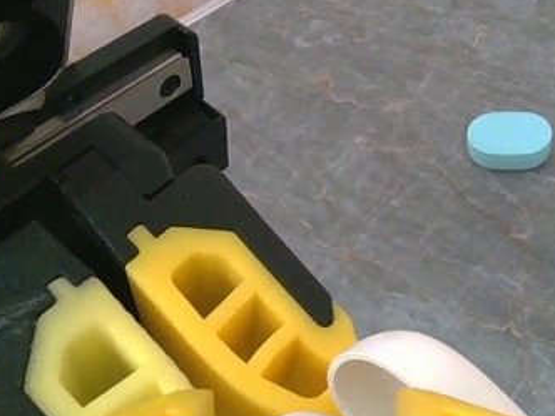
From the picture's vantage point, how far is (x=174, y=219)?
12.0 cm

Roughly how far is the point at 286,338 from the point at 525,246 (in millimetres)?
362

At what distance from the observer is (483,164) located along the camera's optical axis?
47.5cm

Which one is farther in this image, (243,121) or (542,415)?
(243,121)

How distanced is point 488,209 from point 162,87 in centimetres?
35.9

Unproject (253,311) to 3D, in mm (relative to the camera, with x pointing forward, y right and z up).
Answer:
(120, -4, -19)

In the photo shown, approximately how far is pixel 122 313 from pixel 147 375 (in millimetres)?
11

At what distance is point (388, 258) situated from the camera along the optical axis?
463mm

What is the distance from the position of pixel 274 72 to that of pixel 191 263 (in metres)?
0.50

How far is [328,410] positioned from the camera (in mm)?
114

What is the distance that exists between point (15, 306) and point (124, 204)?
0.081ft

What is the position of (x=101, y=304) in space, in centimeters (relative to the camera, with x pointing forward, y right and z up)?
(10.9, -2.9, -1.6)

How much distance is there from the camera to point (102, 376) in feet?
0.37

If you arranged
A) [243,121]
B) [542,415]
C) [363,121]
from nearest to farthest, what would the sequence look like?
[542,415] < [363,121] < [243,121]

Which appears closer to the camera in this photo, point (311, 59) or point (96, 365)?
point (96, 365)

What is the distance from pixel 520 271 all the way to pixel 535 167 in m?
0.09

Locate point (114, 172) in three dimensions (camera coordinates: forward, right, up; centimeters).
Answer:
(12.2, -3.0, 0.7)

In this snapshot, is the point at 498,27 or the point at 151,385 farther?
the point at 498,27

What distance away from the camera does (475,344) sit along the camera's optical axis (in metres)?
0.41

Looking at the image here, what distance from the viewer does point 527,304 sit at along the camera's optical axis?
417mm

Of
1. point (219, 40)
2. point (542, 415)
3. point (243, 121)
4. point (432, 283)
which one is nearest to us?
point (542, 415)

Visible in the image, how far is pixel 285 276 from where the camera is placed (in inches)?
4.78

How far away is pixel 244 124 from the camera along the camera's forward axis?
22.63 inches
